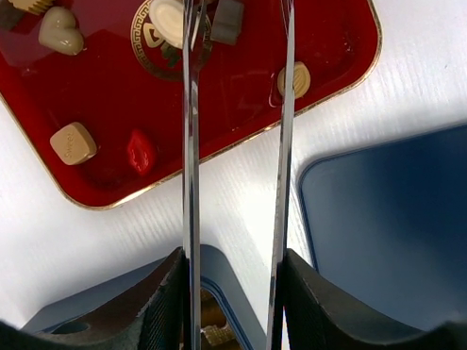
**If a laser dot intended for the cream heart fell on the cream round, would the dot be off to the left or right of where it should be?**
right

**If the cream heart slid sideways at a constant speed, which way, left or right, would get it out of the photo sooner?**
left

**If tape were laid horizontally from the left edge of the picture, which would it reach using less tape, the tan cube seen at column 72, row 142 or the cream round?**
the tan cube

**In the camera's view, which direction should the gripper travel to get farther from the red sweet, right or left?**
right

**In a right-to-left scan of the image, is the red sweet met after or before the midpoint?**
after

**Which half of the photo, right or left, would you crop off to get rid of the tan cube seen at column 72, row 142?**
left

